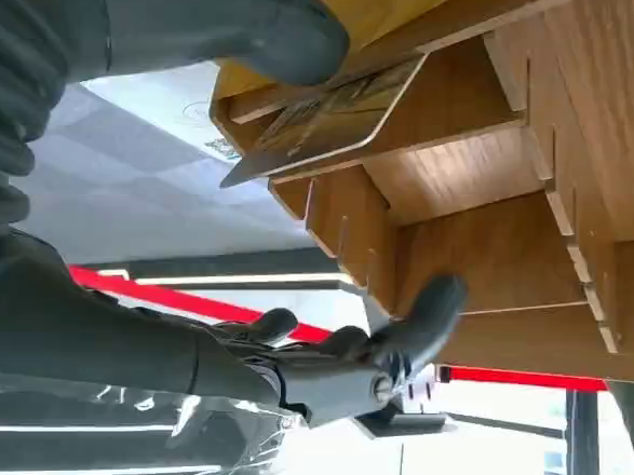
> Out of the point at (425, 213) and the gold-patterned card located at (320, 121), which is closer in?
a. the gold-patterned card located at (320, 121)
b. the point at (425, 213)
a
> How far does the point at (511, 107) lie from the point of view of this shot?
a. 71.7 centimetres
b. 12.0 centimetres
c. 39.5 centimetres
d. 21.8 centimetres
b
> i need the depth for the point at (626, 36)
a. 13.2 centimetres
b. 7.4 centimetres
a
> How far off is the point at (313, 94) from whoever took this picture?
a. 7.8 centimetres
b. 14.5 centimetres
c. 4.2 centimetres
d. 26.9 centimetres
b
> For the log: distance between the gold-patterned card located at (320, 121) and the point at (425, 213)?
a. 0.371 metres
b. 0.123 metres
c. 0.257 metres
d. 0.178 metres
b
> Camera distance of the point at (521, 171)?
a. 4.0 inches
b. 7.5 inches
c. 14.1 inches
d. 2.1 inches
b
